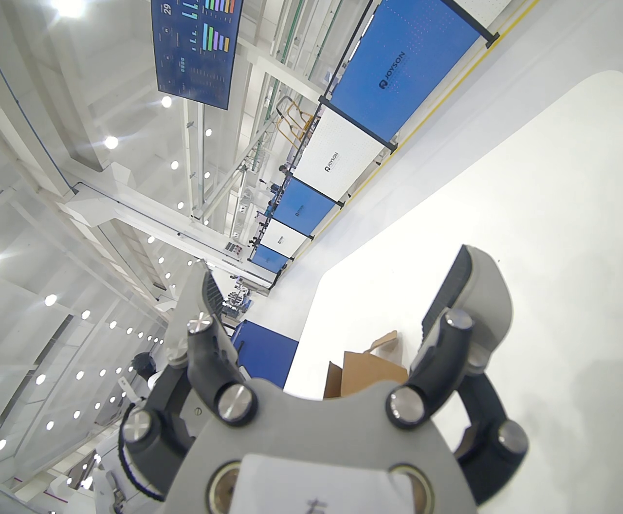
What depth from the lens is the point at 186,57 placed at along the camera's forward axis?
288.7 centimetres

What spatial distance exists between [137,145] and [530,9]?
5.672 metres

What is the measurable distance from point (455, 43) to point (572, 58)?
1384 mm

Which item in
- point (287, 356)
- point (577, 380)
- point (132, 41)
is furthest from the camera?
point (132, 41)

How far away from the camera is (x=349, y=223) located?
11.993 feet

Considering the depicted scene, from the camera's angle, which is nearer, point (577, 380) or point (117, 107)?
point (577, 380)

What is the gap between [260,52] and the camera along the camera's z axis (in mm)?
3097

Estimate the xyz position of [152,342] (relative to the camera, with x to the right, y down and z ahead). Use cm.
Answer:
(-475.0, 264.1, 640.3)

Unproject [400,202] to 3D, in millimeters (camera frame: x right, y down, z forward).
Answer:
(826, -473, 2403)

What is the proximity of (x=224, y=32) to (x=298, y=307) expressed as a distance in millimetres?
3732

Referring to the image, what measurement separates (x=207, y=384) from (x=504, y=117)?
2.224 m

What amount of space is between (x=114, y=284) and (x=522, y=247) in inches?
293.30

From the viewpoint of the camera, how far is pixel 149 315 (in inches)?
248.39

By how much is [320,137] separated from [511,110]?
2.493m

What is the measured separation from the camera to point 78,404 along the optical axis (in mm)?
5024

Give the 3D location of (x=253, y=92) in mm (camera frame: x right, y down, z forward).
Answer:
(-1249, -2956, 4308)

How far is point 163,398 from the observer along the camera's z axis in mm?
68

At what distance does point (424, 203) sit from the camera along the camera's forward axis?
0.622m

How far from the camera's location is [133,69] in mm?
3262

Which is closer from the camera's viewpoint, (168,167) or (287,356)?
(287,356)

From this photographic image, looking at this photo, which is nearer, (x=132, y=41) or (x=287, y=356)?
(x=287, y=356)

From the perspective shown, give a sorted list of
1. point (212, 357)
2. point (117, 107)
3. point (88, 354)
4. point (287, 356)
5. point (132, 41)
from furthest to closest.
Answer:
point (88, 354) > point (117, 107) > point (132, 41) > point (287, 356) > point (212, 357)

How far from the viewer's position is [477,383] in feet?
0.252
